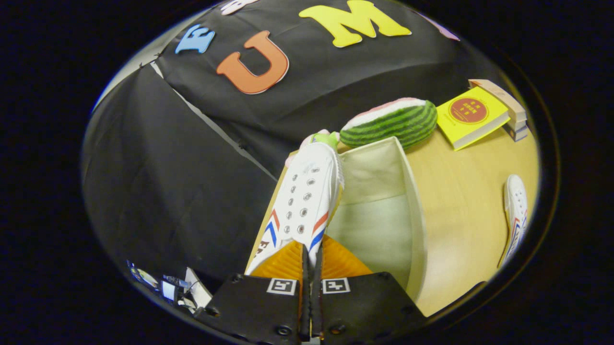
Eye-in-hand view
Question: What's the z-distance of the plush watermelon slice at (393, 122) from the camera in meters? Answer in a sentence.
Answer: From the lens, the plush watermelon slice at (393, 122) is about 0.293 m away.

Question: the spot at pixel (197, 124) vs the white canvas shoe at (304, 201), which is further away
Answer in a sentence.
Answer: Of the spot at pixel (197, 124) and the white canvas shoe at (304, 201), the more remote from the camera is the spot at pixel (197, 124).

Question: What's the camera depth reading for the spot at pixel (242, 122) in meters? Answer in a sentence.
Answer: As far as I can tell, the spot at pixel (242, 122) is 0.698 m from the camera.

Question: Depth reading at the spot at pixel (268, 113) in meters? Answer in a sentence.
Answer: From the lens, the spot at pixel (268, 113) is about 0.639 m away.

